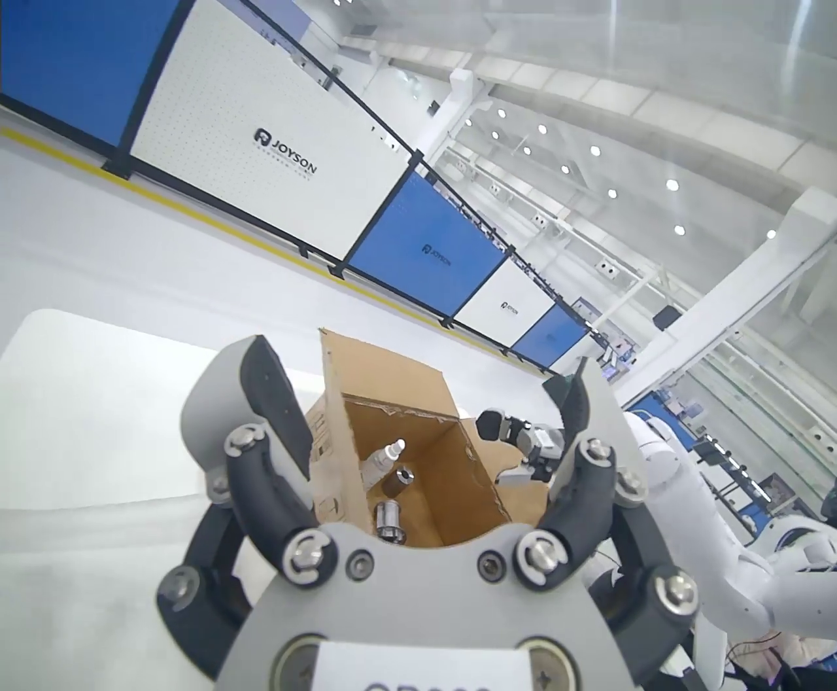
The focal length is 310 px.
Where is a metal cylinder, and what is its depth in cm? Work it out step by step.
Position in the image: (402, 476)
Endpoints: (384, 493), (409, 470)
Span in pixels = √((409 - 384)² + (493 - 470)²) = 34 px
Physical span ≈ 6.1 cm
Distance from the camera = focal length · physical span / span in pixels = 310 · 6.1 / 34 = 55.6 cm
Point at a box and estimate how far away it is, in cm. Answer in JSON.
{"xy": [382, 396], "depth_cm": 51.0}
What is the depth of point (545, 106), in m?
5.70
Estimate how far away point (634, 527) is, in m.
0.07
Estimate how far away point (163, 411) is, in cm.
42.6
